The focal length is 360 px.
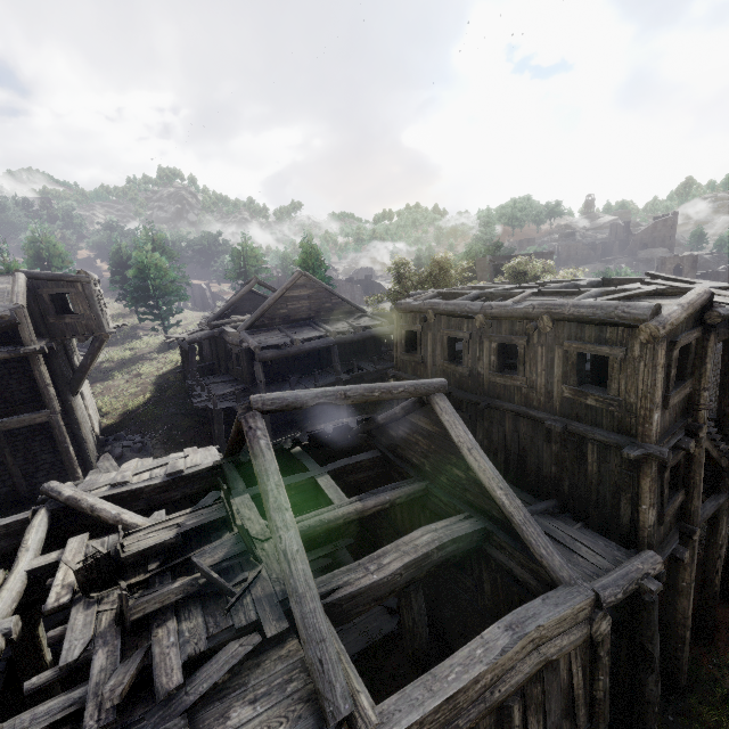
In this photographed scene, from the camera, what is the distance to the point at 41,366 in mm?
14891

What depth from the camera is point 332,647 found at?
17.0 ft

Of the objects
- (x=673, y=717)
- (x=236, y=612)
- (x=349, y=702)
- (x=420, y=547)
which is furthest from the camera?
(x=673, y=717)

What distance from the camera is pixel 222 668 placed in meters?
5.39

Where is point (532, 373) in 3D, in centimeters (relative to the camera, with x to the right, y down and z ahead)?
(457, 23, 991)

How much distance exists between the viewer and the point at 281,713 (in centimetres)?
495

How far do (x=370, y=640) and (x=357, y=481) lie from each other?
188 inches

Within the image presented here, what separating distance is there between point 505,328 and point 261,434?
23.9ft

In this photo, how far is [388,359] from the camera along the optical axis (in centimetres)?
2428

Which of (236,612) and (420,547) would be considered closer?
(236,612)

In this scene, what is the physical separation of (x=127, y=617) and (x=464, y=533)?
250 inches

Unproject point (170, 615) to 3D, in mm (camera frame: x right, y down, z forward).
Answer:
(-3301, 4269, 6195)

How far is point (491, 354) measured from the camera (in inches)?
432

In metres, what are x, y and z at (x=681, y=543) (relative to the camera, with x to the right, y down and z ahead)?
(8.25, 4.66, 9.48)

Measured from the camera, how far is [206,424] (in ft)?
72.5

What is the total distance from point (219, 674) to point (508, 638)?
4.35 metres

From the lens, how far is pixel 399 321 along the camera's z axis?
1477cm

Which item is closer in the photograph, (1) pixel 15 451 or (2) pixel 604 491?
(2) pixel 604 491

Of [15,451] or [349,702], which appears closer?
[349,702]

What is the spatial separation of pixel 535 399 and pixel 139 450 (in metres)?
19.8

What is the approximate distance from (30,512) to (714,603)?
65.6 ft

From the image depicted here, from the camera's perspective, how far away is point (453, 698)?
16.3 feet

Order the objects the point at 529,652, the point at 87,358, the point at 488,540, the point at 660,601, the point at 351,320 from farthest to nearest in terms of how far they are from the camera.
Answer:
1. the point at 351,320
2. the point at 87,358
3. the point at 660,601
4. the point at 488,540
5. the point at 529,652
